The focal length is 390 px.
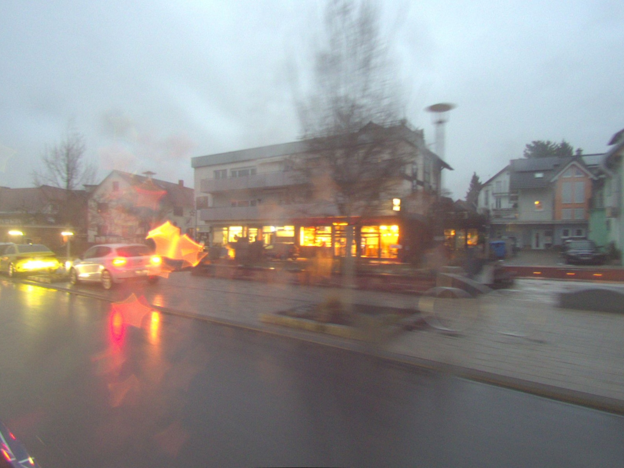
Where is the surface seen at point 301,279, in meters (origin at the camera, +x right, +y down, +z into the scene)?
(-0.34, 1.41, 12.40)

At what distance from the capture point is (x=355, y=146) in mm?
6774

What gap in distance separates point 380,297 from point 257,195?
2806 centimetres

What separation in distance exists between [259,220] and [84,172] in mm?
19105

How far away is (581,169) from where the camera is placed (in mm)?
39081

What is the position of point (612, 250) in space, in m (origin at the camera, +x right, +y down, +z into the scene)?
(19.95, 1.04, 26.31)

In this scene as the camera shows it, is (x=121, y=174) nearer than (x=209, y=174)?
No

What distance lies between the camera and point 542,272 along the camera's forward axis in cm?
1689

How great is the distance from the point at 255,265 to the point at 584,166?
3834 cm

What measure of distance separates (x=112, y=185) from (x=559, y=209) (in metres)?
49.8

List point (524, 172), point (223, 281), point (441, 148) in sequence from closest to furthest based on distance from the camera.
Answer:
point (441, 148) → point (223, 281) → point (524, 172)

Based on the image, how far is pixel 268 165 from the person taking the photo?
36.5 metres

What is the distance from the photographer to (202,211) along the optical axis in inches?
1540

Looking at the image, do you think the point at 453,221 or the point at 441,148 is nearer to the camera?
the point at 441,148

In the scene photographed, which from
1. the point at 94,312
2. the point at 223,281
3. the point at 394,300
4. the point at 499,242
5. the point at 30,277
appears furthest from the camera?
the point at 499,242

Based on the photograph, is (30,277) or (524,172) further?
(524,172)

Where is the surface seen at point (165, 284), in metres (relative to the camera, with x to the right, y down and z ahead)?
(-4.93, 1.67, 12.96)

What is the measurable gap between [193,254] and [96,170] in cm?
766

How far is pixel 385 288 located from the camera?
415 inches

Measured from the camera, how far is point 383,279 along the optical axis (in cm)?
1060

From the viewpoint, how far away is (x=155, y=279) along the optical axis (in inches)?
506

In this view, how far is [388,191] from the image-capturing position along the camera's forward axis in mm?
12253

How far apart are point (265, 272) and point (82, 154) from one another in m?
9.66
